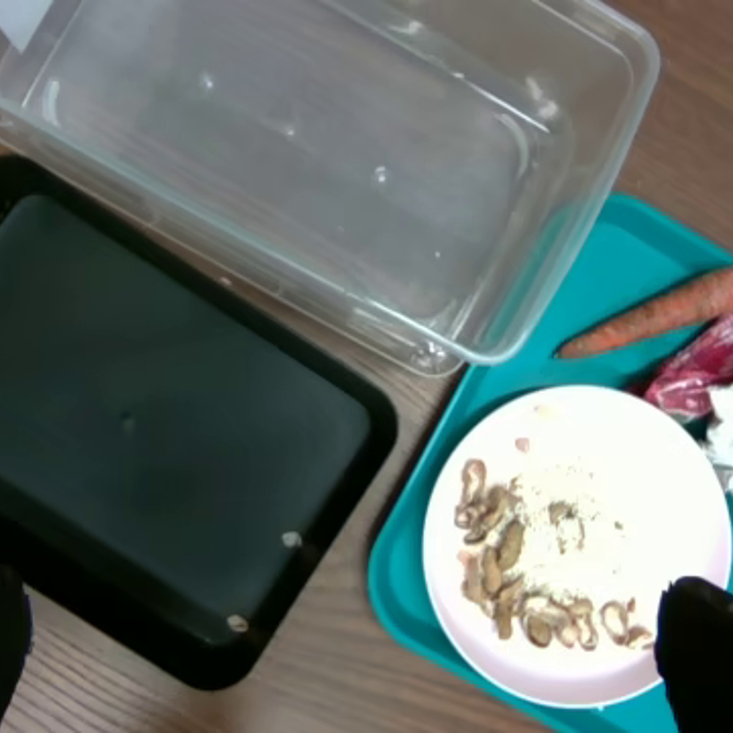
Which vertical edge of the frame is the closest one to the large teal tray @ (644, 253), left or right? Answer: right
If a crop mistakenly cut the part of the shallow black rectangular tray @ (62, 396) out of the photo, which half was kept, right or left? Answer: right
